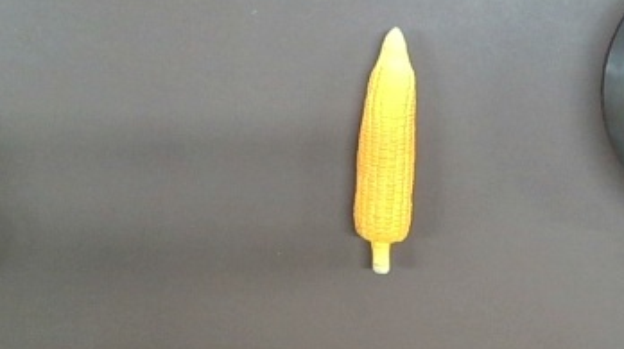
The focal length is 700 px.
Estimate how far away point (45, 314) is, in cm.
65.3
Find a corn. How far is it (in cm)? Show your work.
Location: (388, 178)
Opposite edges: (379, 273), (393, 30)
Span in the image = √((393 - 379)² + (273 - 30)²) = 243 px
Physical span ≈ 21.2 cm
Distance from the camera = focal length × physical span / span in the image = 700 × 21.2 / 243 = 61.1 cm
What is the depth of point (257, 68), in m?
0.606
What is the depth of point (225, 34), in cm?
60.0
